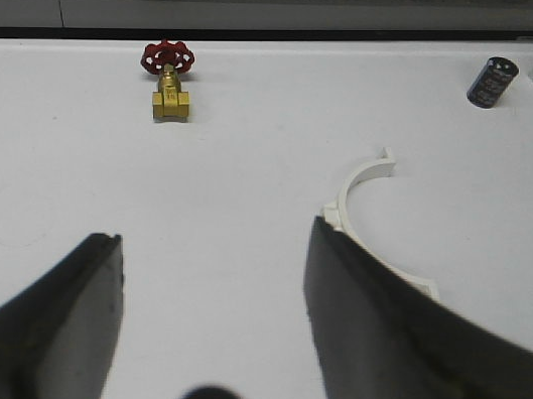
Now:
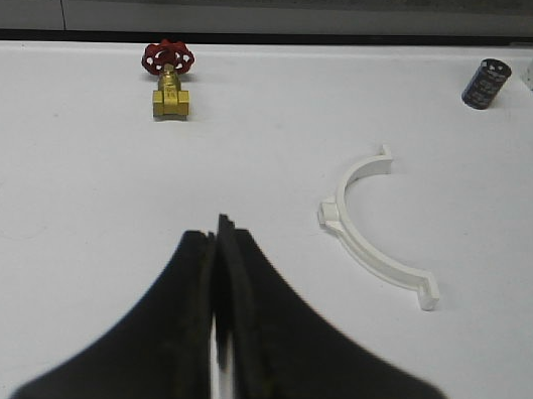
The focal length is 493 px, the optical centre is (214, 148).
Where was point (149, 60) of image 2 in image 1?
[149, 60]
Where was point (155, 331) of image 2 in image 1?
on the gripper
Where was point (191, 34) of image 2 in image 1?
[192, 31]
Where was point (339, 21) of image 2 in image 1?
[342, 17]
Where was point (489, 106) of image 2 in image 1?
[494, 104]
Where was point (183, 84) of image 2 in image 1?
[184, 83]
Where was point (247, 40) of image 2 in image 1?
[248, 37]
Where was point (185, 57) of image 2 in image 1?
[186, 57]
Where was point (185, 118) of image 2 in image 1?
[186, 119]
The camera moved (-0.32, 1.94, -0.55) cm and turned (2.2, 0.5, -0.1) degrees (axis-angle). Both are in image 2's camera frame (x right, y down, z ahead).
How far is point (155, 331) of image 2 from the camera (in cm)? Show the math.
Match in image 1: it moves with the camera, so can't triangulate
Depth by eye ~ 7.5 cm
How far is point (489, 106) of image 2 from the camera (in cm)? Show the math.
Match in image 1: (494, 104)
Lens distortion: small
Corrected for the turn = (494, 104) rotated by (-2.2, -0.5, 0.1) degrees = (488, 124)
Shift in y = 124 - 106 = 18 px
Pixels from centre = 124 - 148 = -24 px
Depth = (focal length * move down - pixels from centre * move ahead) / shift = (493 * 1.94 - (-24) * (-0.55)) / 18 = (956.42 - 13.2) / 18 = 943.22 / 18 = 52.4 cm
